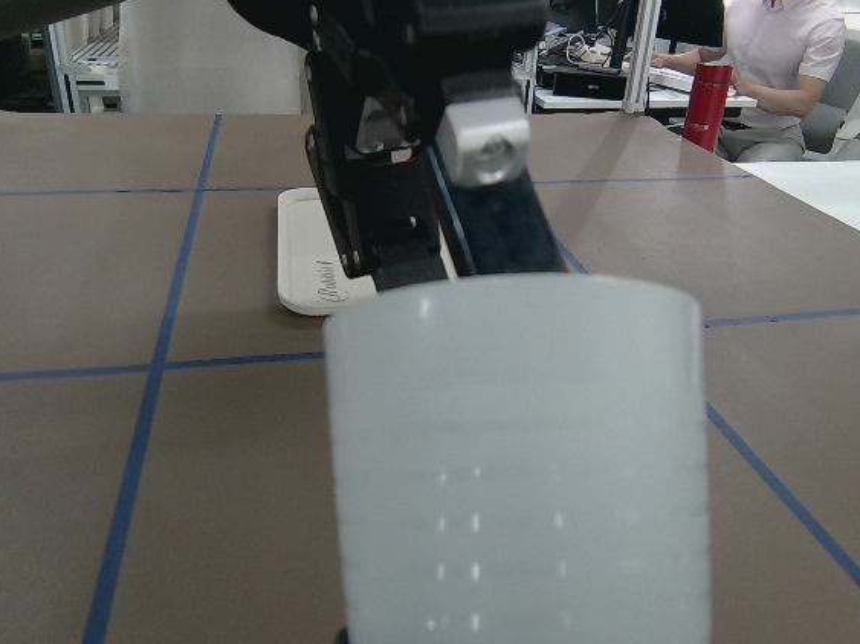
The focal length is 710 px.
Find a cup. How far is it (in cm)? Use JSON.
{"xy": [517, 415], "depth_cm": 10.7}
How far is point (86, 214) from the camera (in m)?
0.793
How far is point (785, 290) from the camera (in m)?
0.717
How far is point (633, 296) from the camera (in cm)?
11.6
